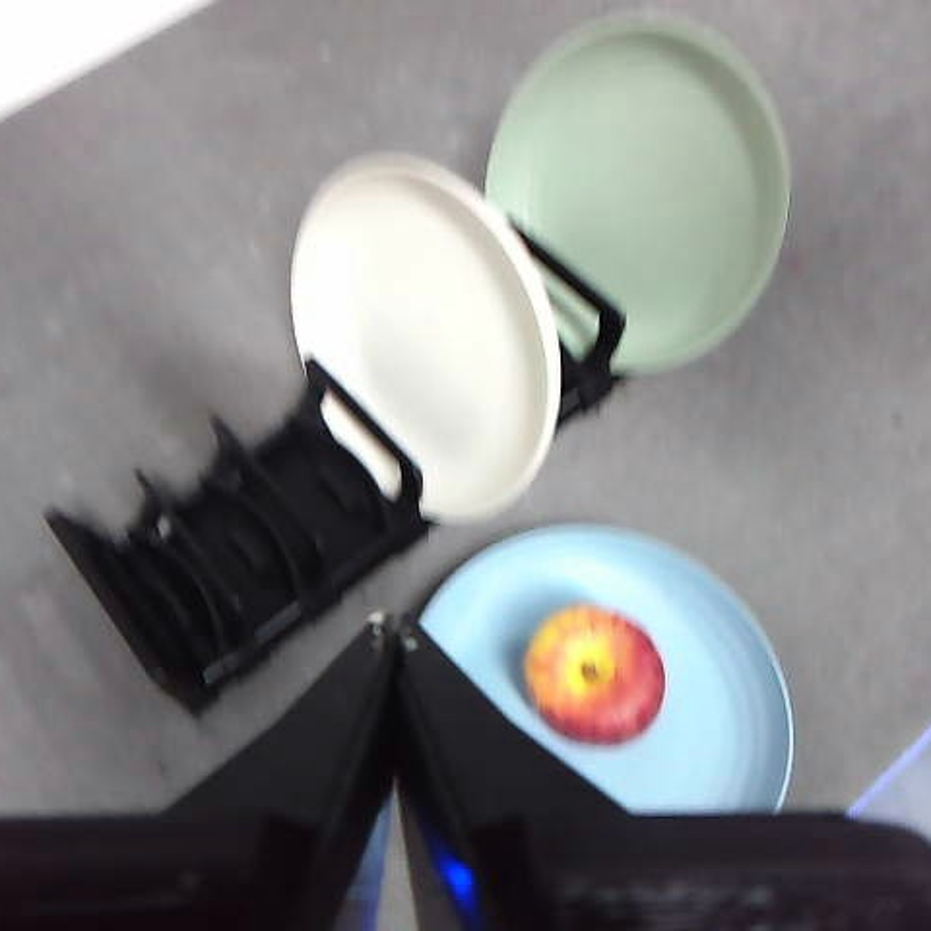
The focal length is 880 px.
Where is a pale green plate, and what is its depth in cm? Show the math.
Pixel: (639, 154)
Edges: (555, 44), (749, 309)
Size in pixels = sqrt((749 - 555)**2 + (309 - 44)**2) = 328 px
Real size ~ 19.1 cm
Distance = focal length * real size / size in pixels = 880 * 19.1 / 328 = 51.2 cm
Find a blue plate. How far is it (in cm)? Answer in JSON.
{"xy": [716, 747], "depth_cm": 47.1}
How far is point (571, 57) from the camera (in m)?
0.520
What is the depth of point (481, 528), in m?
0.545
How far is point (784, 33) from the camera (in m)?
0.720
